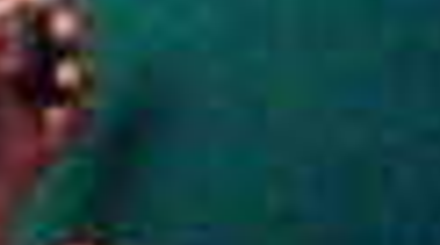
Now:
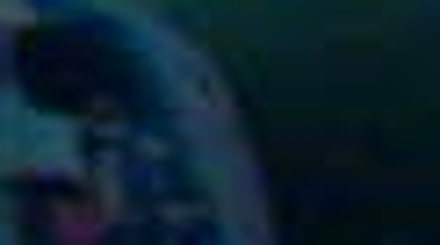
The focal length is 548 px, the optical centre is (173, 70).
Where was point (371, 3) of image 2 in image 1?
out of view
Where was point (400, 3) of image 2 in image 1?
out of view
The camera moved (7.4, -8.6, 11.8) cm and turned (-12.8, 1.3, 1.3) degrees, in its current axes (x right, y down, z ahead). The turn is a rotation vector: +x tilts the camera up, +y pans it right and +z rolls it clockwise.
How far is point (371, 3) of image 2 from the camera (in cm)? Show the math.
In image 1: out of view, so can't triangulate
Depth by eye ≈ 8.7 cm
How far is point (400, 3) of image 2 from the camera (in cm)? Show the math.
In image 1: out of view, so can't triangulate
Depth by eye ≈ 8.3 cm
